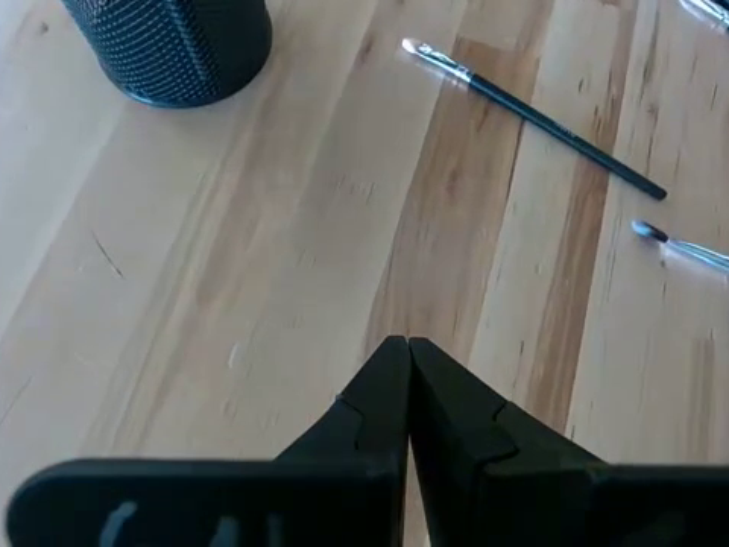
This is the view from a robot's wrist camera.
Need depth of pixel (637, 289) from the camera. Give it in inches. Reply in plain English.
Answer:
The camera sees pixel (637, 289) at a depth of 8.3 in.
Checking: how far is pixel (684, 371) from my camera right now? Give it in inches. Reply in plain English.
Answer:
The picture puts pixel (684, 371) at a depth of 7.9 in.
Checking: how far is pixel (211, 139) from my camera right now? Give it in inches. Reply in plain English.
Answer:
The camera sees pixel (211, 139) at a depth of 8.7 in.
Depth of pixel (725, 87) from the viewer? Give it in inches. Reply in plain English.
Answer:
Looking through the camera, pixel (725, 87) is about 9.7 in away.
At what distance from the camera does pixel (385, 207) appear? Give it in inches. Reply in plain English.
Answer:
The picture puts pixel (385, 207) at a depth of 8.5 in.
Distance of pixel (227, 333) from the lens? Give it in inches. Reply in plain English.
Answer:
From the look of it, pixel (227, 333) is 7.7 in from the camera.
